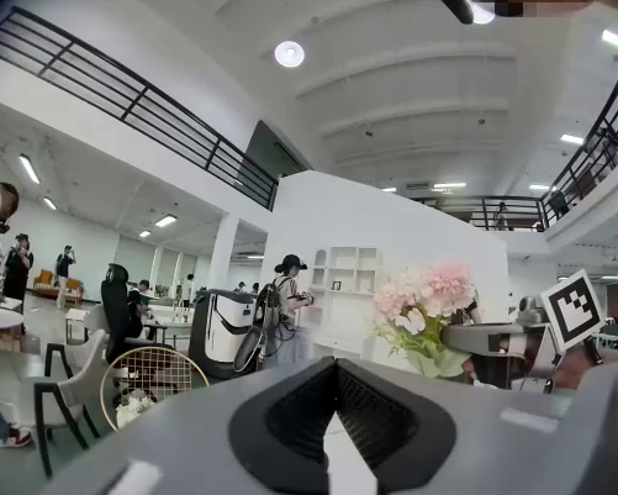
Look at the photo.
Please identify which of pixel x=471, y=343 and pixel x=470, y=264 is nearest the camera.
=> pixel x=471, y=343
Please identify which of pixel x=342, y=175 and pixel x=336, y=307 is nearest the camera.
=> pixel x=336, y=307
Please identify which of pixel x=300, y=116 and pixel x=234, y=217 is nearest the camera.
=> pixel x=234, y=217
